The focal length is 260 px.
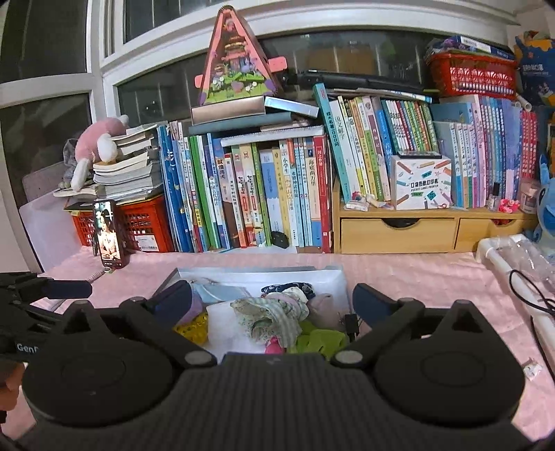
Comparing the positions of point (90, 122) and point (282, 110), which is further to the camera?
point (90, 122)

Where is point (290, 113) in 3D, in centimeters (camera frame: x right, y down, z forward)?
(3.0, -19.8, 44.6)

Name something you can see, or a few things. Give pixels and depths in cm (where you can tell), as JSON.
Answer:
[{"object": "white power strip", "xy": [499, 263]}, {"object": "bright green cloth", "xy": [322, 341], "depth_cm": 23.9}, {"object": "floral cloth", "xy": [273, 315], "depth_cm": 22.5}]

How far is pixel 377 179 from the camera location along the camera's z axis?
0.492 metres

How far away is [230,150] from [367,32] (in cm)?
49.9

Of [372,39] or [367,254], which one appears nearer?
[367,254]

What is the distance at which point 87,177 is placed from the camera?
523 millimetres

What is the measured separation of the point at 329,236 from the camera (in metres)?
0.498

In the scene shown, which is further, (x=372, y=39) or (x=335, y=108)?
(x=372, y=39)

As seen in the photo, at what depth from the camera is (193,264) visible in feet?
1.696

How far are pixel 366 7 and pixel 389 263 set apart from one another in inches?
23.44

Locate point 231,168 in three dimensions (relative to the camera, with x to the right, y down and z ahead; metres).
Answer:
(-0.085, -0.107, 0.512)

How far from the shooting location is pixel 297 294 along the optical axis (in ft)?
0.949

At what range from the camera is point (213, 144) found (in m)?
0.498

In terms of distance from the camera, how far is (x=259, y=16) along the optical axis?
505 mm

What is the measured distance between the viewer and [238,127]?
0.476m

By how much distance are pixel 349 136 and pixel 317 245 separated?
23.6cm

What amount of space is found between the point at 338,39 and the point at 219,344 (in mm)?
735
